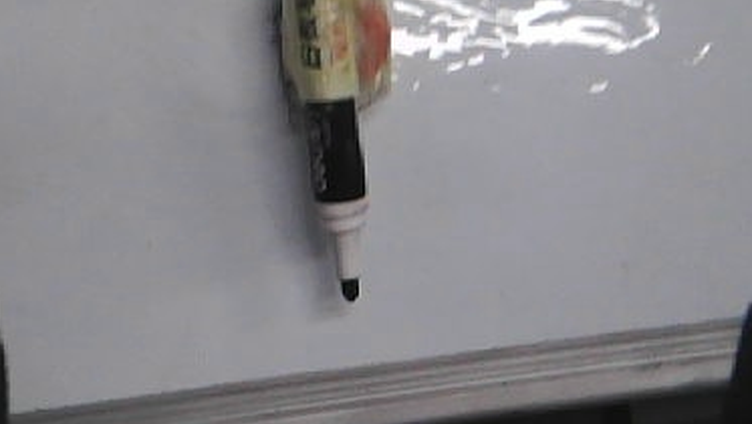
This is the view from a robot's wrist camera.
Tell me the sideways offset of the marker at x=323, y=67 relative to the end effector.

1.0 centimeters left

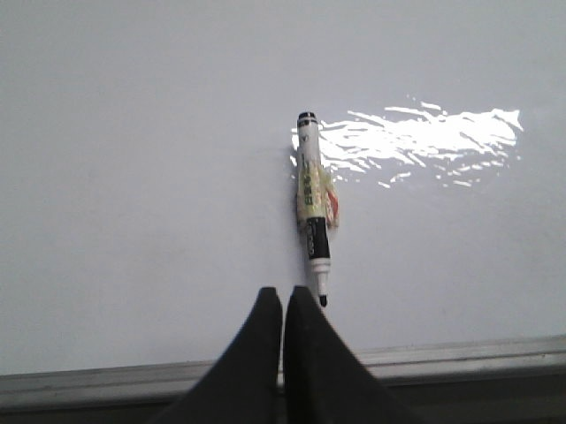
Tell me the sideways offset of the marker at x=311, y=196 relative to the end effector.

2.2 centimeters right

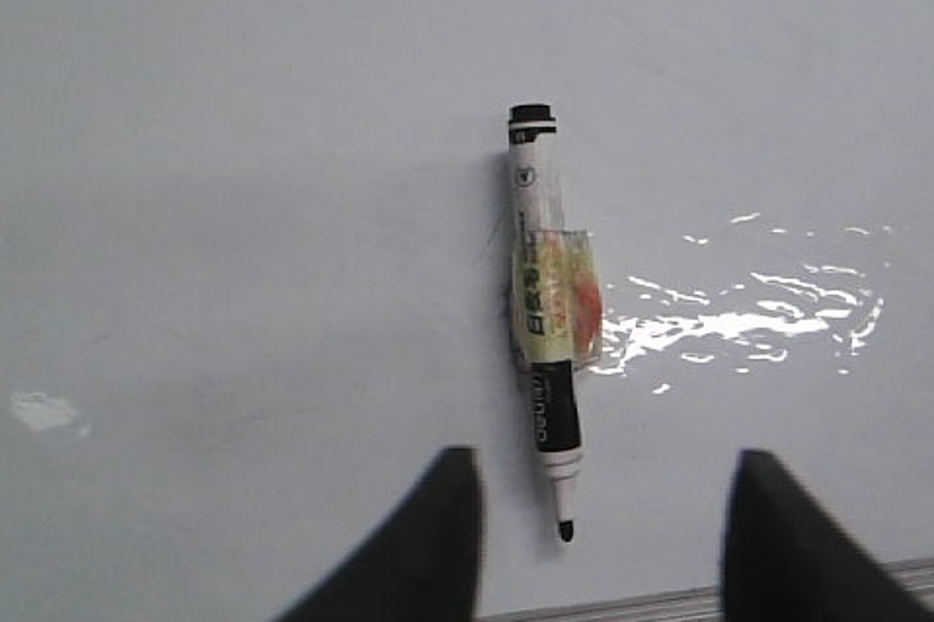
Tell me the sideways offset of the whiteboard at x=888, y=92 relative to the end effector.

10.2 centimeters right

